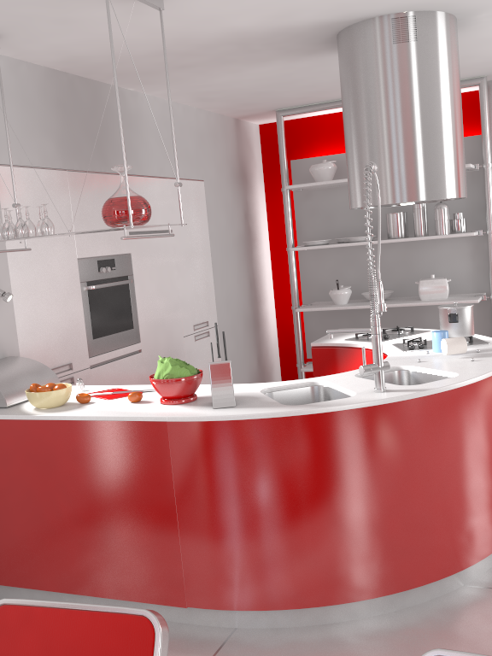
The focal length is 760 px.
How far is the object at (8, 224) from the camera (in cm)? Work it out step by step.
Endpoints: (5, 208), (9, 240)
Real span: about 14.1 cm
Span in pixels = sqrt((9 - 5)^2 + (240 - 208)^2) = 32 px
Depth = focal length * real span / span in pixels = 760 * 14.1 / 32 = 334.9 cm
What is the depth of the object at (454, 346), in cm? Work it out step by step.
Endpoints: (440, 347), (467, 345)
Real span: about 13.0 cm
Span in pixels = sqrt((467 - 440)^2 + (347 - 345)^2) = 27 px
Depth = focal length * real span / span in pixels = 760 * 13.0 / 27 = 365.9 cm
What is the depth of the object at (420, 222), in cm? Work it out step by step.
Endpoints: (419, 202), (421, 236)
Real span: about 27.0 cm
Span in pixels = sqrt((421 - 419)^2 + (236 - 202)^2) = 34 px
Depth = focal length * real span / span in pixels = 760 * 27.0 / 34 = 603.5 cm
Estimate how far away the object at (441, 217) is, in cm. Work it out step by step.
Endpoints: (441, 202), (442, 235)
Real span: about 25.9 cm
Span in pixels = sqrt((442 - 441)^2 + (235 - 202)^2) = 33 px
Depth = focal length * real span / span in pixels = 760 * 25.9 / 33 = 596.5 cm
